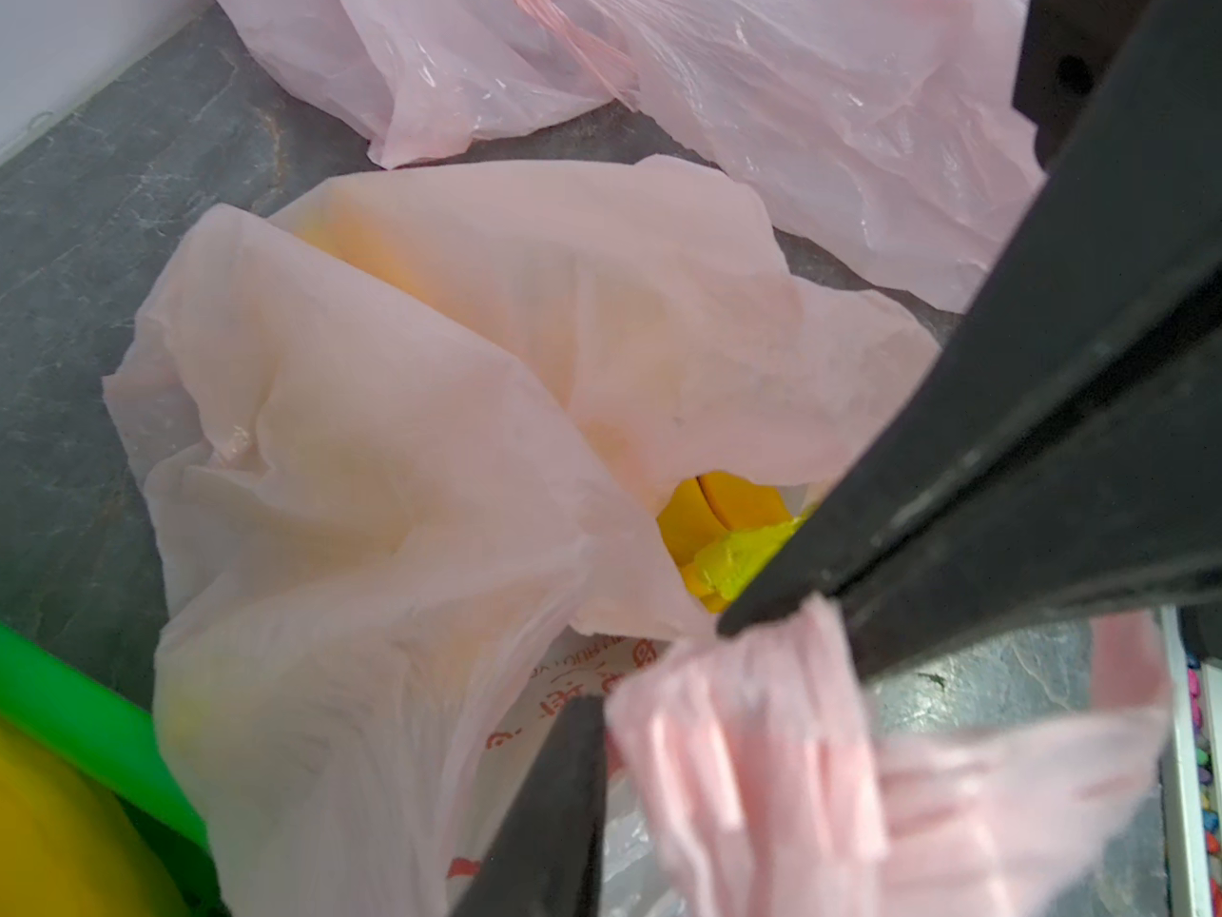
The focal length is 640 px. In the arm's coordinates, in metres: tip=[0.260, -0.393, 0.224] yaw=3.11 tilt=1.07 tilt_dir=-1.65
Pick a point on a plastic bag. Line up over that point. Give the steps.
Plastic bag: pixel (810, 25)
Where the gripper would land: (621, 797)
Offset right in the image ≈ 0.088 m
Offset up in the image ≈ 0.331 m
Image right, in the arm's axes = (cos(yaw), sin(yaw)) = (cos(3.11), sin(3.11)) = (-1.000, 0.032)
Image up, in the arm's axes = (-sin(yaw), cos(yaw)) = (-0.032, -1.000)
Move = offset right * image right + offset up * image up = 0.088 * (-1.000, 0.032) + 0.331 * (-0.032, -1.000) = (-0.099, -0.328) m
Goal = tip + move = (0.260, -0.393) + (-0.099, -0.328) = (0.161, -0.721) m
Length of the move = sqrt((-0.099)^2 + (-0.328)^2) = 0.343 m
Lined up to begin with (within 0.02 m)? 0.343 >= 0.02, so no
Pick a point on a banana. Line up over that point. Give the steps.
Banana: pixel (30, 861)
Where the gripper would land: (621, 797)
Offset right in the image ≈ -0.155 m
Offset up in the image ≈ -0.017 m
Image right, in the arm's axes = (cos(yaw), sin(yaw)) = (cos(3.11), sin(3.11)) = (-1.000, 0.032)
Image up, in the arm's axes = (-sin(yaw), cos(yaw)) = (-0.032, -1.000)
Move = offset right * image right + offset up * image up = -0.155 * (-1.000, 0.032) + (-0.017) * (-0.032, -1.000) = (0.156, 0.012) m
Goal = tip + move = (0.260, -0.393) + (0.156, 0.012) = (0.416, -0.381) m
Length of the move = sqrt(0.156^2 + 0.012^2) = 0.156 m
Lined up to begin with (within 0.02 m)? 0.156 >= 0.02, so no
